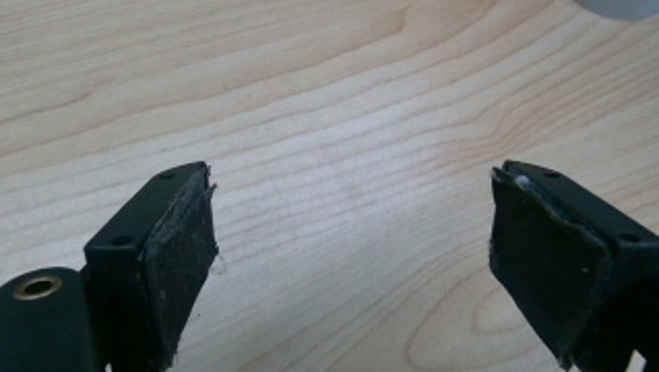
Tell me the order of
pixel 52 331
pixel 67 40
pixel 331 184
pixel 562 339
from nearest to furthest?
pixel 52 331 < pixel 562 339 < pixel 331 184 < pixel 67 40

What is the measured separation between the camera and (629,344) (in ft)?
0.24

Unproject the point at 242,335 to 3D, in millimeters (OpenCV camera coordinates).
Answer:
(-23, 40, 119)

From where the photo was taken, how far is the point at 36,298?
6.6 cm

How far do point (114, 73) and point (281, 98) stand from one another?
64 millimetres

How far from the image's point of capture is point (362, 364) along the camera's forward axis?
11.6 centimetres

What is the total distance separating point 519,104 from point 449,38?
0.140 ft

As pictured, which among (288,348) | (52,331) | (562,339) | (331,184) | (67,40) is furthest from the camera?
(67,40)

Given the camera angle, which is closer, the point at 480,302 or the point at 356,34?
the point at 480,302

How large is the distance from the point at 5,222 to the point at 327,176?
0.326 ft

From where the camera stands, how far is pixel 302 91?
0.556 ft

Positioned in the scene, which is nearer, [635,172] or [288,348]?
[288,348]

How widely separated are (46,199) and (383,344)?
0.11 metres

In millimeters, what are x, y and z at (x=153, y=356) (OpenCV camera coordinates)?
(-30, 29, 74)

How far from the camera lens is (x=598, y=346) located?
75mm

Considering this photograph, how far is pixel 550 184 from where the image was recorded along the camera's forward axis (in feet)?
0.29

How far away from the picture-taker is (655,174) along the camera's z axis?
0.16m

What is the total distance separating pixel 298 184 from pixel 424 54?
8.2cm

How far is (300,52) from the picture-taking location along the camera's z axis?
0.18m

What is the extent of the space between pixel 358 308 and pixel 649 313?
71 mm

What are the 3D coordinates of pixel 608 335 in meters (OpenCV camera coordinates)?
(0.047, 0.025, 0.074)

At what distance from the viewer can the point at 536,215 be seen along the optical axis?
8.8cm

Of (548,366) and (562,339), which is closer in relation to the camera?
(562,339)
